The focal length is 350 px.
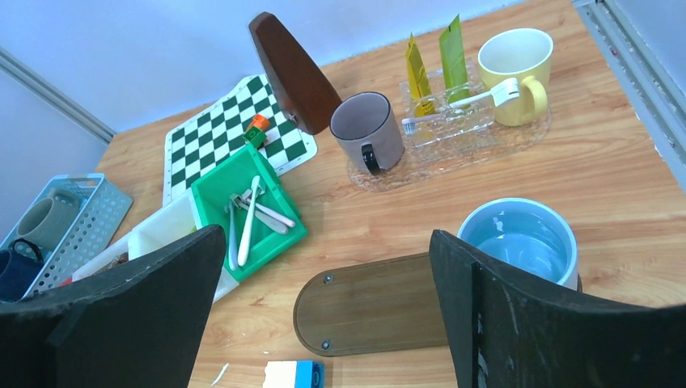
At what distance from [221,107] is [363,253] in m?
0.543

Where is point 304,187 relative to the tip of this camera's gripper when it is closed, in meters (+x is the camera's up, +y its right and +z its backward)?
(0.025, -0.051, -0.420)

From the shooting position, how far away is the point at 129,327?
0.082m

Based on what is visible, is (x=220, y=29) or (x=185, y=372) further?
(x=220, y=29)

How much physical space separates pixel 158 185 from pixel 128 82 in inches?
11.70

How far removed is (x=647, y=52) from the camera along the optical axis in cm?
48.0

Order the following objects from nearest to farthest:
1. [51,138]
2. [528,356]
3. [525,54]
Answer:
[528,356] < [525,54] < [51,138]

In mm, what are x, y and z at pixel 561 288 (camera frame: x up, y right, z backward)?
(-23, 54, -83)

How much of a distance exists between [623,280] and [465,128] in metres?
0.226

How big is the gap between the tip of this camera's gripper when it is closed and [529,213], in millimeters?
235

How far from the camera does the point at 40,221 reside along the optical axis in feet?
2.403

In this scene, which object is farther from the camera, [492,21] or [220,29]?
[220,29]

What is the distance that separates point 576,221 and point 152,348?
1.391 ft

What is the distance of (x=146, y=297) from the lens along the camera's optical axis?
0.088 m

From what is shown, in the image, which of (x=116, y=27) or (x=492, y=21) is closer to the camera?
(x=492, y=21)

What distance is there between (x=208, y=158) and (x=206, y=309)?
0.645m

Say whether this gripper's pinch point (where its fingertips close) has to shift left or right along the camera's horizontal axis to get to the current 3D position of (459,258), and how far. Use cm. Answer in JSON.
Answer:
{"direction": "right", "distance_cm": 4.4}

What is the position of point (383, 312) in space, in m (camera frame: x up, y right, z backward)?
(-0.134, 0.049, -0.386)

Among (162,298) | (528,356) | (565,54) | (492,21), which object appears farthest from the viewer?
(492,21)

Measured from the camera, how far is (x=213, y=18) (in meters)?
0.696

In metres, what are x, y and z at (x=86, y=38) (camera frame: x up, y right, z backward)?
(0.334, -0.549, -0.746)

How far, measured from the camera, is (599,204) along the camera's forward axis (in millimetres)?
380

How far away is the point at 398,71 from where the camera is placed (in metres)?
0.635

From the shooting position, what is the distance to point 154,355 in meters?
0.093

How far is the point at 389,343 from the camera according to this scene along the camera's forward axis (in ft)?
1.205

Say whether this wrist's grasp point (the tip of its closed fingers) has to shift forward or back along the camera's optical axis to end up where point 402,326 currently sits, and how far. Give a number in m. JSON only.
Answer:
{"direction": "forward", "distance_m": 0.222}

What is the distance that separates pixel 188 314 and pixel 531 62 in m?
0.477
